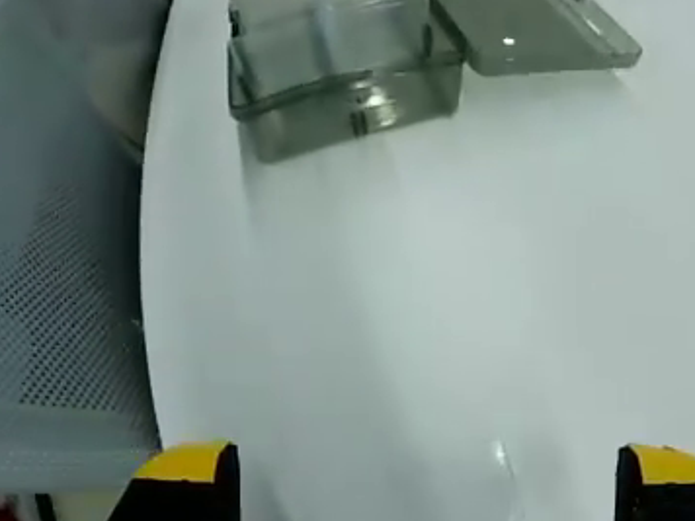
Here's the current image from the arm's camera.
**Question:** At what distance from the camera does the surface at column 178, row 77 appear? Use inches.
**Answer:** 10.7 in

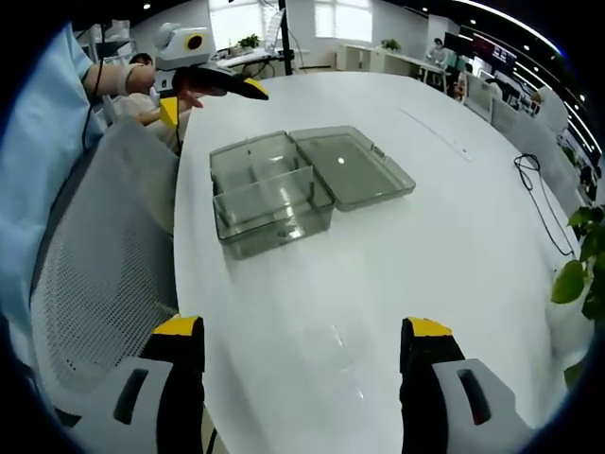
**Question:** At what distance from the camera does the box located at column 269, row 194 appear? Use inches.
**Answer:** 8.5 in

